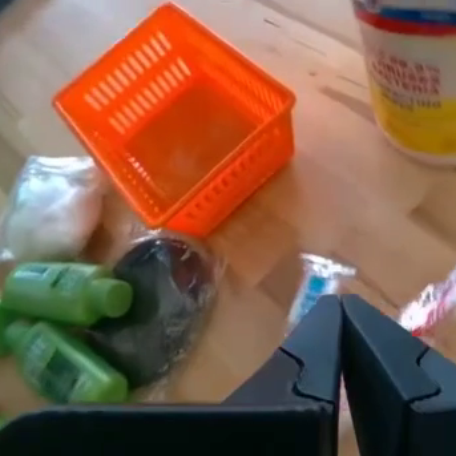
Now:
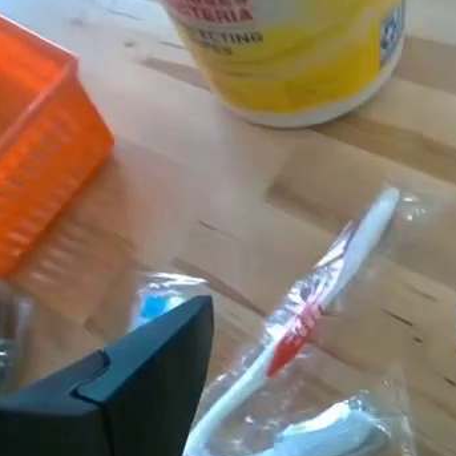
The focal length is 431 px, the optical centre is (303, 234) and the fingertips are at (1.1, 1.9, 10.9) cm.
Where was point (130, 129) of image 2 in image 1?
[305, 143]
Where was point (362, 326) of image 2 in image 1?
out of view
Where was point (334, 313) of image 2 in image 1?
[453, 316]
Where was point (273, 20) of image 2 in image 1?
[452, 96]
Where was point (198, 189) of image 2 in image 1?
[355, 200]
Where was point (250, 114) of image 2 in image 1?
[409, 151]
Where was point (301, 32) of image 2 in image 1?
out of view
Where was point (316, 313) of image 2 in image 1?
[440, 314]
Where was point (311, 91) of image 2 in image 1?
out of view
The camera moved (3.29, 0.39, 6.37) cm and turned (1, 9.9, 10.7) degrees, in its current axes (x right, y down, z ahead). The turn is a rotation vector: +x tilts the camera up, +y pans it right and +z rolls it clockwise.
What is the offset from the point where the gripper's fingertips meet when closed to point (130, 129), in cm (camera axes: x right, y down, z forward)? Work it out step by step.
Same point in image 1: (305, 143)
Lens distortion: small
Without the rotation = (305, 143) rotated by (-1, -9.9, -10.7) degrees = (214, 158)
Shift in x = 214 - 130 = 84 px
Pixels from centre = 214 - 303 = -89 px
Depth = (focal length * move right - pixels from centre * move ahead) / shift = (431 * 3.29 - (-89) * 6.37) / 84 = (1417.99 - (-566.93)) / 84 = 1984.92 / 84 = 23.6 cm
Right of the camera = (x - centre x) * depth / focal length = (130 - 303) * 23.6 / 431 = -9.5 cm
Down from the camera = (y - centre y) * depth / focal length = (129 - 234) * 23.6 / 431 = -5.7 cm
From the fingertips = (right, down, depth) - fingertips = (-9.5, -5.7, 23.6) - (1.1, 1.9, 10.9) = (-10.6, -7.6, 12.7) cm
Is that point where the fingertips would close? no
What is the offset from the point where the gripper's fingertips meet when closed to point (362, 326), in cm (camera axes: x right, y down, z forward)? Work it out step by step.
Same point in image 1: out of view, so can't triangulate
Estimated depth ~ 17.1 cm
Right of the camera = (x - centre x) * depth / focal length = (362 - 303) * 17.1 / 431 = 2.3 cm
Down from the camera = (y - centre y) * depth / focal length = (326 - 234) * 17.1 / 431 = 3.7 cm
From the fingertips = (right, down, depth) - fingertips = (2.3, 3.7, 17.1) - (1.1, 1.9, 10.9) = (1.2, 1.8, 6.2) cm
Is that point where the fingertips would close? no
